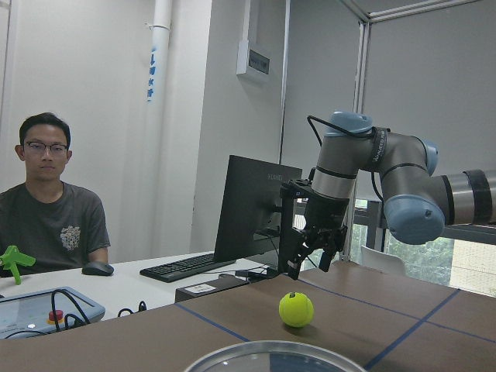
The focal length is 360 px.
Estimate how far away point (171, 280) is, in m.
1.243
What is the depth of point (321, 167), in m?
0.648
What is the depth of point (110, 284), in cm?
115.9
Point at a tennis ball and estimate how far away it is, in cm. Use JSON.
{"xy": [295, 305], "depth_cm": 69.4}
